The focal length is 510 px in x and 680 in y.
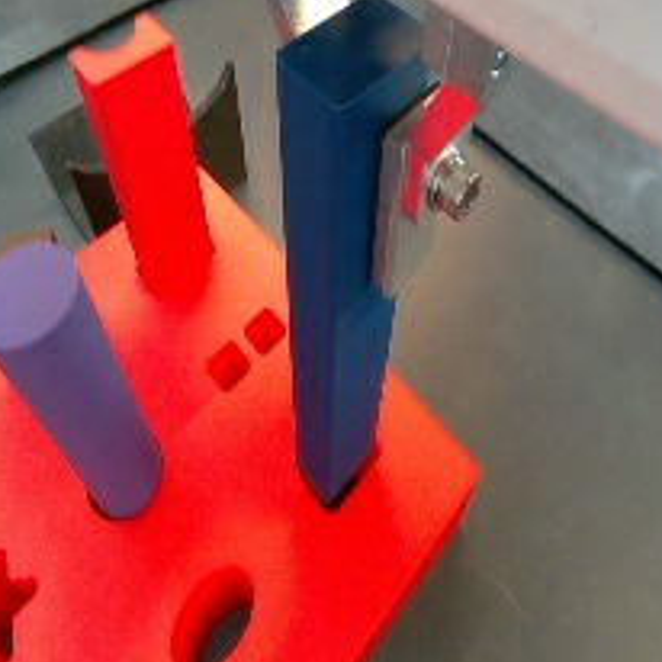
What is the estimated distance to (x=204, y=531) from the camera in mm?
224

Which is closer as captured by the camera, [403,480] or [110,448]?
[110,448]

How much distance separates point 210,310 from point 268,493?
8.9 centimetres

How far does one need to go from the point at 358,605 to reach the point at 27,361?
0.471 ft

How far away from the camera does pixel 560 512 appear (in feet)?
0.92

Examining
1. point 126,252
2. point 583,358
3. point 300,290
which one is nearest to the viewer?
point 300,290

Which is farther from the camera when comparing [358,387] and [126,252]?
[126,252]

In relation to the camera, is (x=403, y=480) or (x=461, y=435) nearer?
(x=403, y=480)

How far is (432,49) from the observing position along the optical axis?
0.10 meters

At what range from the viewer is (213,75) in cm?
46.7

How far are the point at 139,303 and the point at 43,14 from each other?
321mm

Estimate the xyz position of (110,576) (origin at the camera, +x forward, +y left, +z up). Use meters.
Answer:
(0.215, 0.095, -0.080)

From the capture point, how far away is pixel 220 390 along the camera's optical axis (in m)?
0.26

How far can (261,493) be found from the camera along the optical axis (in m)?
0.23

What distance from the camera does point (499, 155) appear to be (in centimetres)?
41.7

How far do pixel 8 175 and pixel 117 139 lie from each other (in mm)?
250

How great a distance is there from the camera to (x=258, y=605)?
21.0 centimetres

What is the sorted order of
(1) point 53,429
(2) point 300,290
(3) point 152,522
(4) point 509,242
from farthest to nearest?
(4) point 509,242 → (3) point 152,522 → (1) point 53,429 → (2) point 300,290

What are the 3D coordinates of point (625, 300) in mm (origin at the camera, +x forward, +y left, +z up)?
(349, -205, 16)

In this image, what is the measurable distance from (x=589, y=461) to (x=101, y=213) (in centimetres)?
32.3

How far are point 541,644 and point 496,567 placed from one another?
34mm

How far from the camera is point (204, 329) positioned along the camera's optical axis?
10.79 inches

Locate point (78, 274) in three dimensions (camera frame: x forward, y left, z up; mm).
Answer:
(160, 80, 13)
